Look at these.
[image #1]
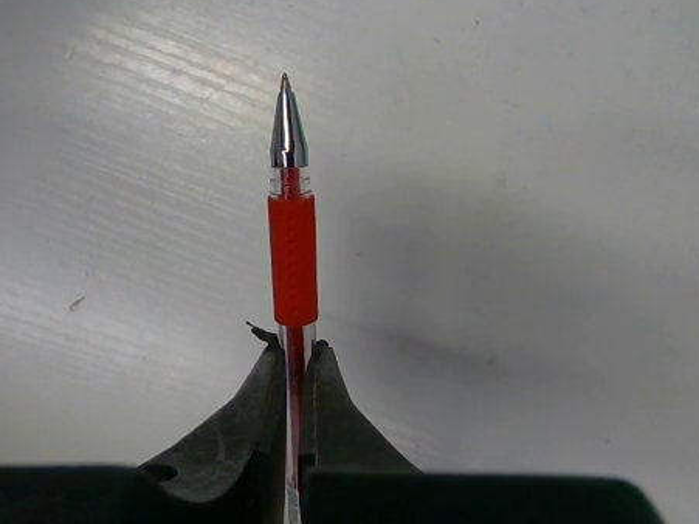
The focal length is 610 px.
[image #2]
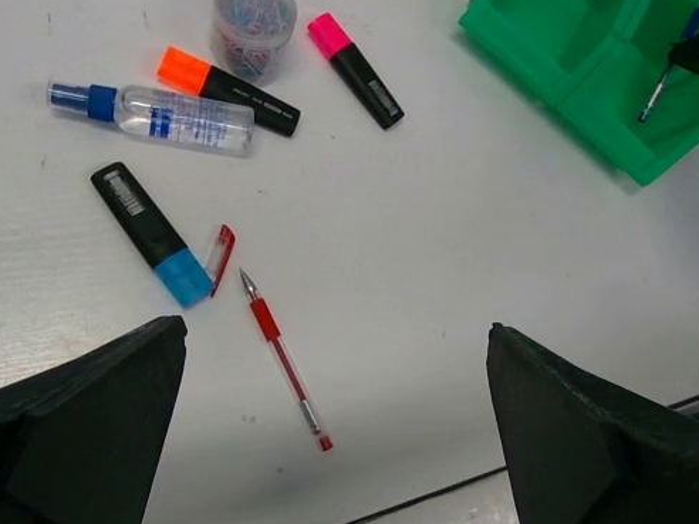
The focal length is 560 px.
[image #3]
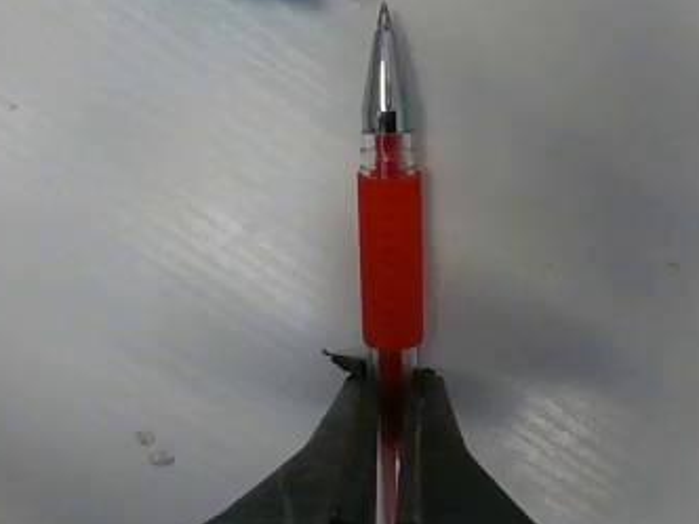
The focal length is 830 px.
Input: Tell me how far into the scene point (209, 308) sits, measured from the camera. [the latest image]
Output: about 0.147 metres
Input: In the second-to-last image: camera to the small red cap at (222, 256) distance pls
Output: about 0.384 metres
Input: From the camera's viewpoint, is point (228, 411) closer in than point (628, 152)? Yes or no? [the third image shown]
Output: no
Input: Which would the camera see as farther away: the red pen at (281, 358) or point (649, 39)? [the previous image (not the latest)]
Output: point (649, 39)
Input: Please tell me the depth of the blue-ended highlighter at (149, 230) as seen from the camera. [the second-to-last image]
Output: about 0.358 metres
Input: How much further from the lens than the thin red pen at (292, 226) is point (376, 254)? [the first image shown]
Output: about 0.077 metres
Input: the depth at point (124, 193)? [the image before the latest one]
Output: about 0.359 metres
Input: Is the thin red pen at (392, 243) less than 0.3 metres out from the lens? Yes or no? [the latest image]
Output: yes
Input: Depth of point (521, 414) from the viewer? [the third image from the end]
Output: about 0.219 metres
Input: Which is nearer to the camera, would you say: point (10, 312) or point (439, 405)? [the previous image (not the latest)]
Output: point (10, 312)
